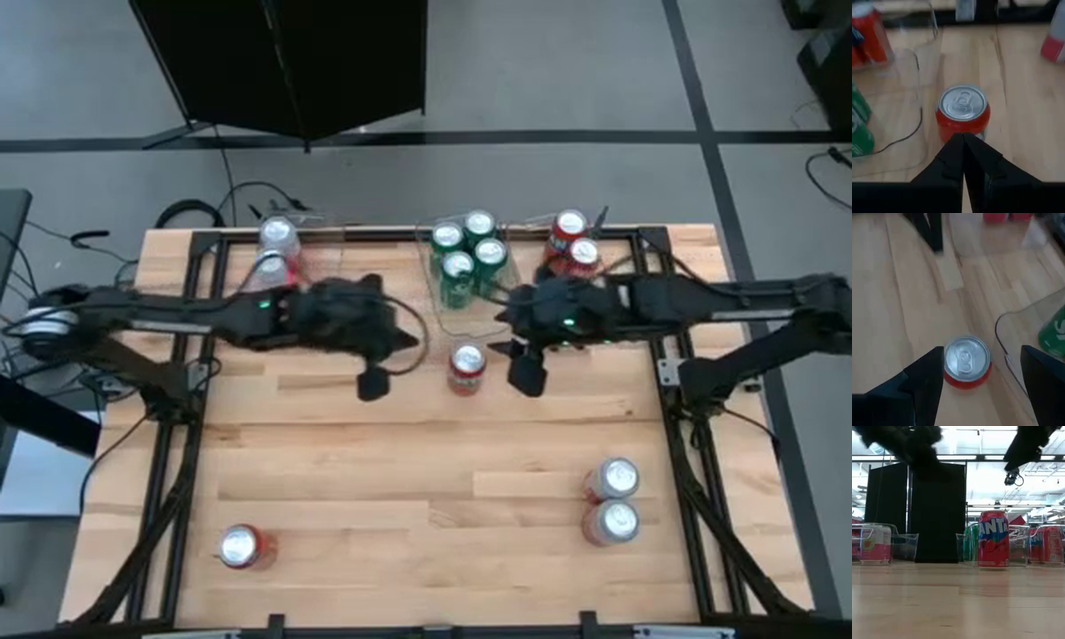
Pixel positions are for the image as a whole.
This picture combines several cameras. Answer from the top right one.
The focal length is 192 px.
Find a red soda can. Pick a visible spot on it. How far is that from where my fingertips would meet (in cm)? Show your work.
Where the fingertips would meet: pixel (960, 142), depth ≈ 11.0 cm
Red soda can: pixel (963, 112), depth ≈ 20.7 cm
Forward = object depth - fingertip depth = 20.7 - 11.0 = 9.7 cm
Right of the fingertips ≈ 1.2 cm
Down from the fingertips ≈ -1.5 cm
Straight-line distance = sqrt(forward^2 + right^2 + down^2) = sqrt(9.7^2 + 1.2^2 + (-1.5)^2) = 9.9 cm
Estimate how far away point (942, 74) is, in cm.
42.6
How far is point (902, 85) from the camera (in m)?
0.41
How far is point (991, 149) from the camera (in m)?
0.08
